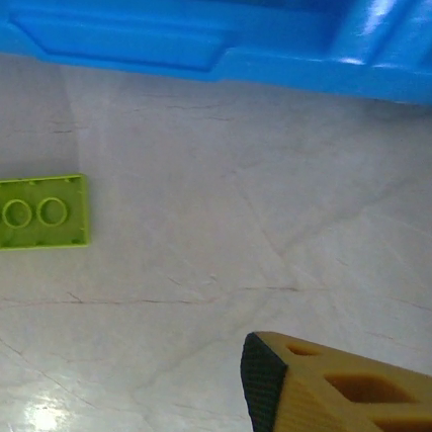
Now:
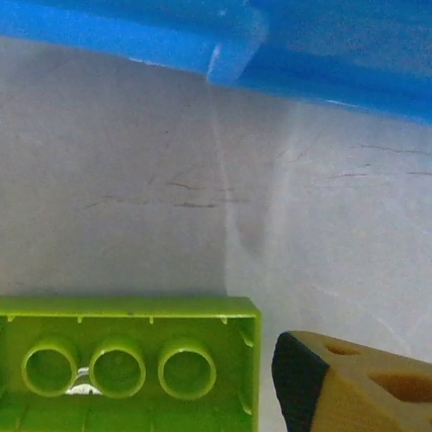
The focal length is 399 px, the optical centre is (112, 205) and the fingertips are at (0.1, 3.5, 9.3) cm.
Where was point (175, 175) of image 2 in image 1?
[50, 117]
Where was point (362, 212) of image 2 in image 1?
[146, 130]
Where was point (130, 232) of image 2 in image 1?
[29, 148]
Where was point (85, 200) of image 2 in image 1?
[5, 133]
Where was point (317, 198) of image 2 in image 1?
[121, 123]
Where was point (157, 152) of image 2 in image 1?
[40, 105]
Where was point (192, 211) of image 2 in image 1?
[59, 135]
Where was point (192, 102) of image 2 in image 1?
[56, 78]
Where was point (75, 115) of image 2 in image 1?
out of view
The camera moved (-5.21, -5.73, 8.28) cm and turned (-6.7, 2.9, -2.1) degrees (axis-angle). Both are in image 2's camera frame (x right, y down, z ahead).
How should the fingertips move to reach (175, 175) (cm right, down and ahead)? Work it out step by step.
Match in image 1: (50, 117)
Lens distortion: small
Without the rotation = (50, 117) rotated by (6.7, -2.9, 2.1) degrees = (31, 63)
Parallax in x = 31 - 175 = -144 px
Pixels from centre = 31 - 112 = -81 px
Depth = (focal length * move right - pixels from centre * move ahead) / parallax = (399 * (-5.21) - (-81) * 8.28) / (-144) = (-2078.79 - (-670.68)) / (-144) = -1408.11 / (-144) = 9.8 cm
Right of the camera = (x - centre x) * depth / focal length = (175 - 112) * 9.8 / 399 = 1.5 cm
Down from the camera = (y - centre y) * depth / focal length = (175 - 205) * 9.8 / 399 = -0.7 cm
Offset = (right, down, depth) - fingertips = (1.5, -0.7, 9.8) - (0.1, 3.5, 9.3) = (1.4, -4.2, 0.5) cm
Between the fingers? no
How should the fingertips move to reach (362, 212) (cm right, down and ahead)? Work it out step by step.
Match in image 1: (146, 130)
Lens distortion: small
Without the rotation = (146, 130) rotated by (6.7, -2.9, 2.1) degrees = (130, 82)
Parallax in x = 130 - 362 = -232 px
Pixels from centre = 130 - 112 = 18 px
Depth = (focal length * move right - pixels from centre * move ahead) / parallax = (399 * (-5.21) - 18 * 8.28) / (-232) = (-2078.79 - 149.04) / (-232) = -2227.83 / (-232) = 9.6 cm
Right of the camera = (x - centre x) * depth / focal length = (362 - 112) * 9.6 / 399 = 6.0 cm
Down from the camera = (y - centre y) * depth / focal length = (212 - 205) * 9.6 / 399 = 0.2 cm
Offset = (right, down, depth) - fingertips = (6.0, 0.2, 9.6) - (0.1, 3.5, 9.3) = (5.9, -3.3, 0.3) cm
Between the fingers? no
